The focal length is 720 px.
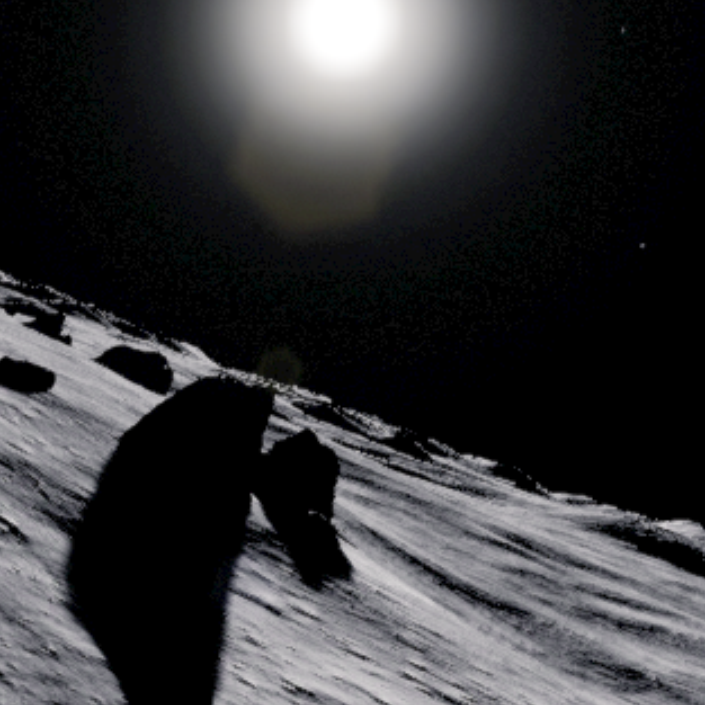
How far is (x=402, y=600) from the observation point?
34.6 m

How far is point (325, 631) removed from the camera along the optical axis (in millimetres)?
22954

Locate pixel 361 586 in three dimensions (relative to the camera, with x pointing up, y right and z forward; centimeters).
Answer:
(-1109, 34, 3247)

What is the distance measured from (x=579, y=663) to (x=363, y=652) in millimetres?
59543

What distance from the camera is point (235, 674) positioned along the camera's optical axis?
1645cm

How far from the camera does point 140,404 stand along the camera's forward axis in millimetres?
61360

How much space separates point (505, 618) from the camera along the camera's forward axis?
3052 inches

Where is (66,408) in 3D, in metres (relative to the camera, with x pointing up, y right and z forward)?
(-3.33, -15.99, 38.38)

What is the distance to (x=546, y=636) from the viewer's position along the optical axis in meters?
77.9

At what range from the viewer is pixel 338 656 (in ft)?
69.2

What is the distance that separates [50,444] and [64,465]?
234 centimetres

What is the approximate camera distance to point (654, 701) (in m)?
69.3

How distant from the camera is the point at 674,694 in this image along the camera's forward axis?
74.8 m

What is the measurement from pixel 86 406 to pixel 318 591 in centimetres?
2206

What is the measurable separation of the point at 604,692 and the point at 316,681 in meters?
56.8

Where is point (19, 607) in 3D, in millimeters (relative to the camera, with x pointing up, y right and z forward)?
(-5551, -7231, 14187)
